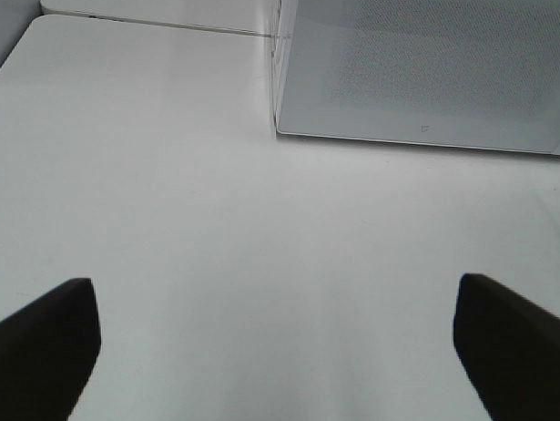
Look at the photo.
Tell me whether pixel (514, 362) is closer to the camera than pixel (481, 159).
yes
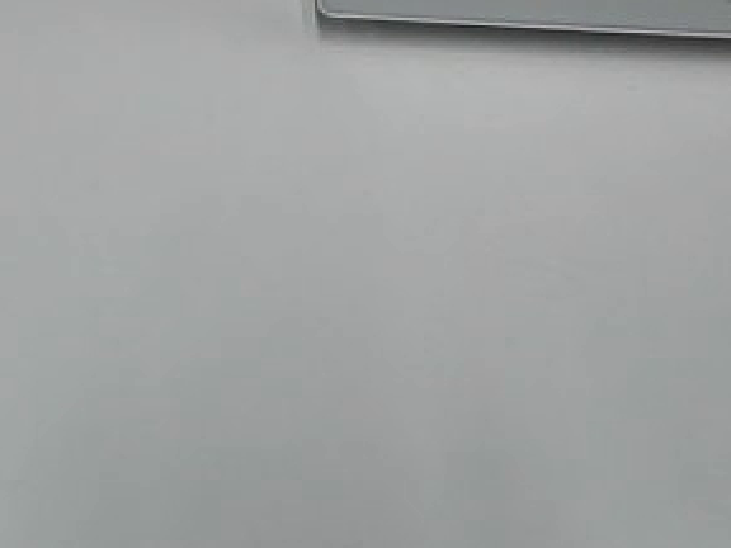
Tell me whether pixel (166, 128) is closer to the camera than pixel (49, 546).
no
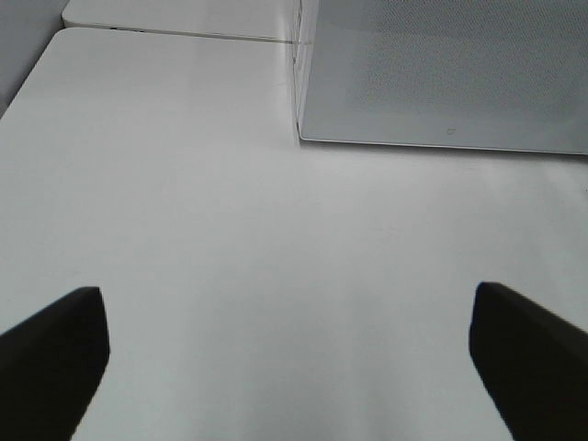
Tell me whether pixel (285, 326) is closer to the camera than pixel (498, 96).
yes
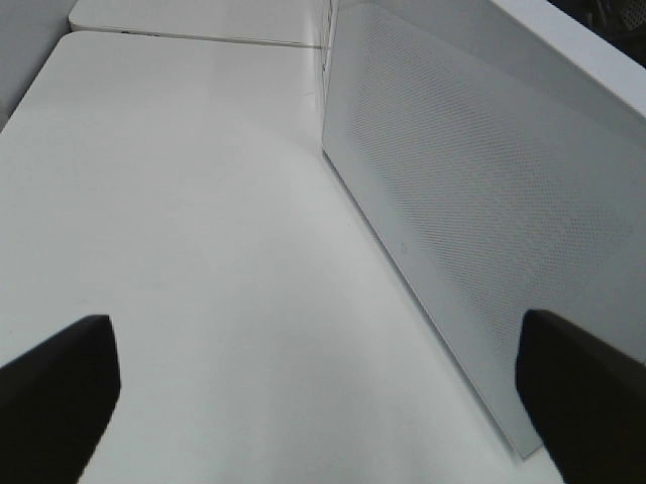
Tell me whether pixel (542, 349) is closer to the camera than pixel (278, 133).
yes
